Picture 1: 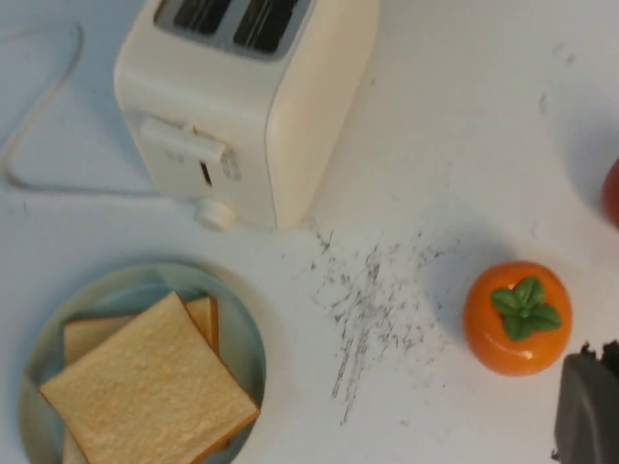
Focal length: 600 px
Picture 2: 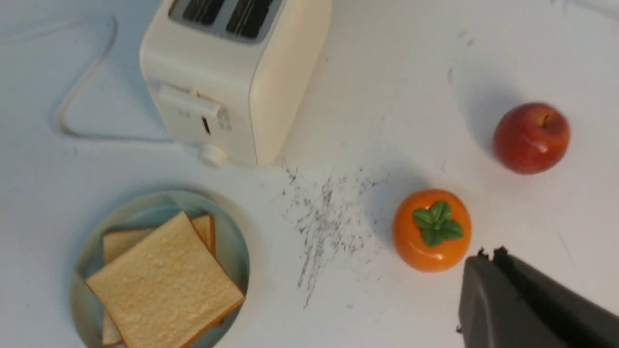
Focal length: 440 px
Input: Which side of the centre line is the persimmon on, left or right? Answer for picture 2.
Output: Right.
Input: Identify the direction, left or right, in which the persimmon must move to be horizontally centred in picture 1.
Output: Left.
